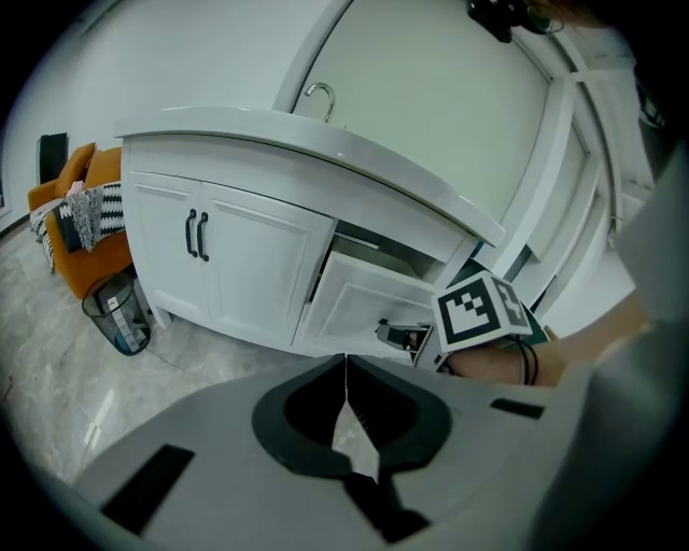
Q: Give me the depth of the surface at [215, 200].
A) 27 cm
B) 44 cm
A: A
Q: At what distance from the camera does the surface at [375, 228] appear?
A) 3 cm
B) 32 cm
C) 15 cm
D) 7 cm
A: B
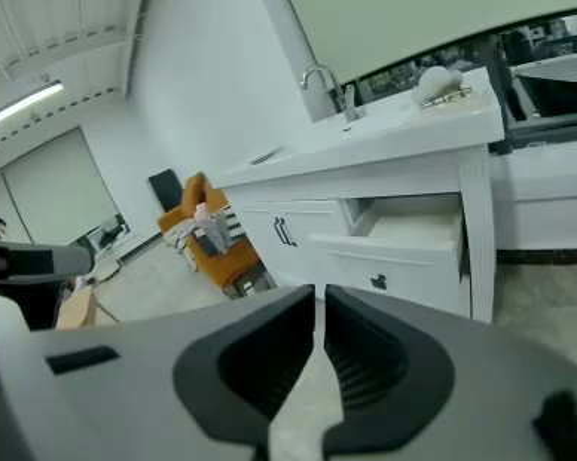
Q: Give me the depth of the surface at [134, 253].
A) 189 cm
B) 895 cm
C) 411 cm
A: C
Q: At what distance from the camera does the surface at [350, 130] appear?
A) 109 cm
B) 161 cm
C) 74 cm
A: C
